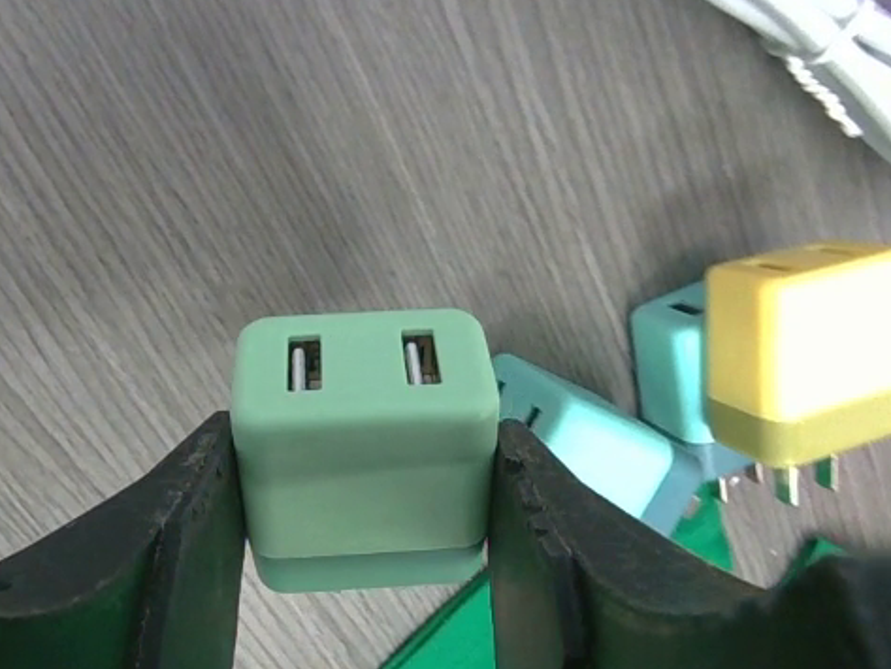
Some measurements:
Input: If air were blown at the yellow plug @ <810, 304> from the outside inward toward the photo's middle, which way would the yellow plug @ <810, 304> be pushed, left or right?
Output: left
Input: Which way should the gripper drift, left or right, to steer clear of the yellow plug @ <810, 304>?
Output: left
